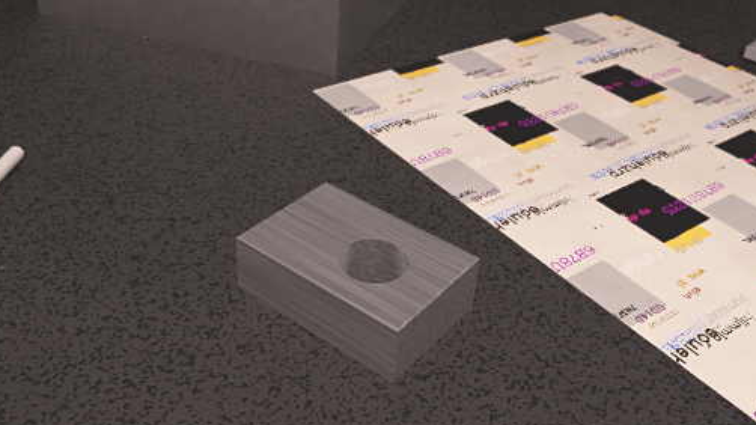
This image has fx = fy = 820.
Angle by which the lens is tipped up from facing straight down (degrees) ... 54 degrees
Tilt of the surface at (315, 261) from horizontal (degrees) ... 0 degrees
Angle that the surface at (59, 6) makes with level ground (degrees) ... 90 degrees
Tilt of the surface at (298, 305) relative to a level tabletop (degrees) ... 90 degrees
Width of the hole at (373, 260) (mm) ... 21 mm
